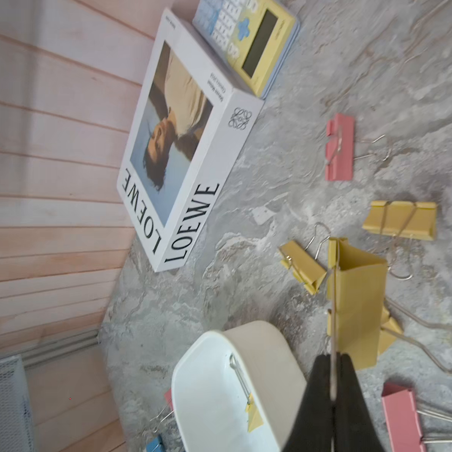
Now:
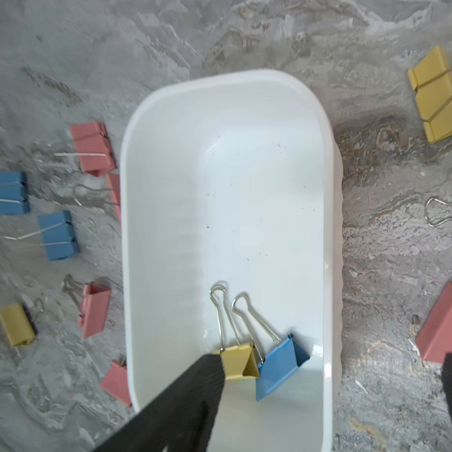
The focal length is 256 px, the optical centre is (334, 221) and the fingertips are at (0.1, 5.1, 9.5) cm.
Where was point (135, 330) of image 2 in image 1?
out of view
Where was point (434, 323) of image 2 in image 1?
[393, 425]
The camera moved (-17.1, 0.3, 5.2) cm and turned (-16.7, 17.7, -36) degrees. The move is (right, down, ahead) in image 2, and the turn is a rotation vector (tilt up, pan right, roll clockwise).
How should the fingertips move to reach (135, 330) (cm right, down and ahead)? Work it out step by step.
In image 1: out of view, so can't triangulate
Depth by eye ≈ 19.4 cm
Right of the camera ≈ -15.1 cm
Down from the camera ≈ 7.7 cm
Offset = (right, down, depth) - fingertips = (-15.1, 7.7, 19.4) - (0.1, 5.1, 9.5) = (-15.2, 2.6, 9.9) cm
Is that point where the fingertips would close? no
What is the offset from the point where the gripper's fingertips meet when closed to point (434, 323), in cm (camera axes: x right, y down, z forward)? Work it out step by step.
In image 1: (393, 425)
Lens distortion: small
Corrected for the turn = (393, 425) rotated by (16.7, -17.7, 36) degrees = (220, 307)
Disparity in x = 220 - 434 = -214 px
Pixels from centre = 220 - 334 = -114 px
Depth = (focal length × move right - pixels from centre × move ahead) / disparity = (256 × (-17.1) - (-114) × 5.2) / (-214) = (-4377.6 - (-592.8)) / (-214) = -3784.8 / (-214) = 17.7 cm
Right of the camera ≈ 7.0 cm
Down from the camera ≈ 6.6 cm
Offset = (right, down, depth) - fingertips = (7.0, 6.6, 17.7) - (0.1, 5.1, 9.5) = (6.9, 1.5, 8.2) cm
Is that point where the fingertips would close? no
